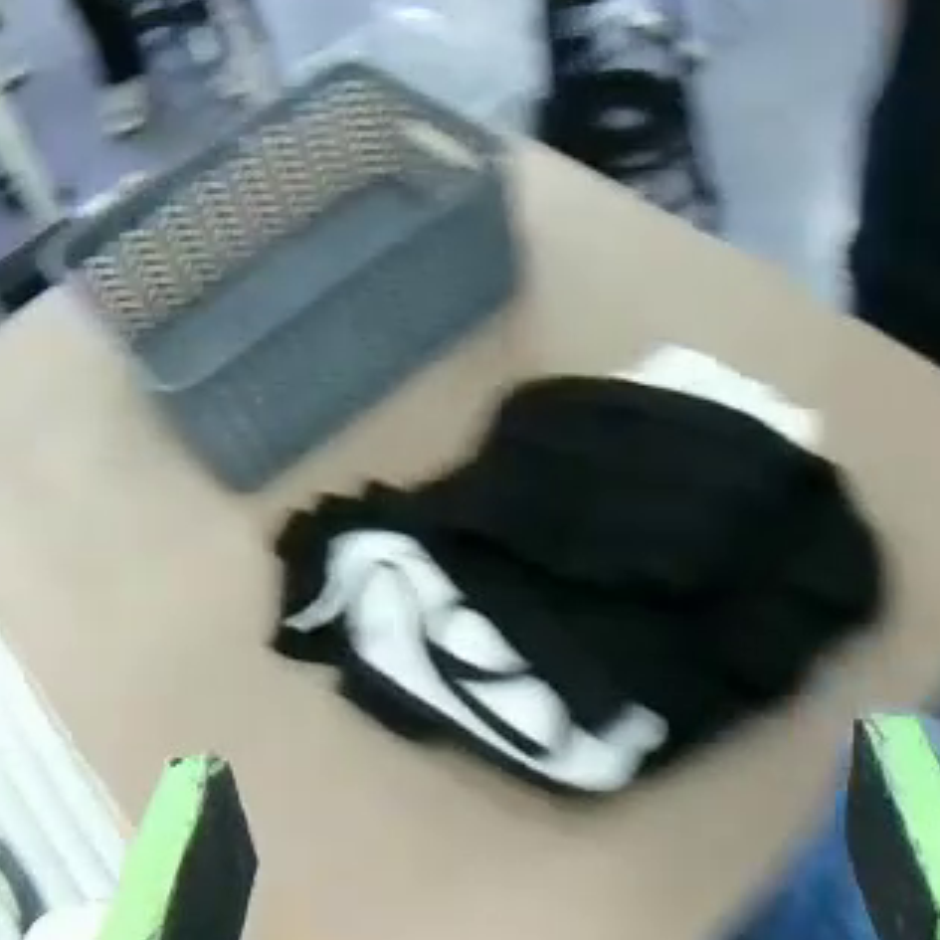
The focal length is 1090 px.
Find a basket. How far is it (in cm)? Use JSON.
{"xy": [335, 308], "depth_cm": 68.4}
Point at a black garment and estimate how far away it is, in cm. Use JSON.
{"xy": [672, 559], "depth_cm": 52.9}
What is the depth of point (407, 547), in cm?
61.7
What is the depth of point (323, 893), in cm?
56.6
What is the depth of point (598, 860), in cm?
56.4
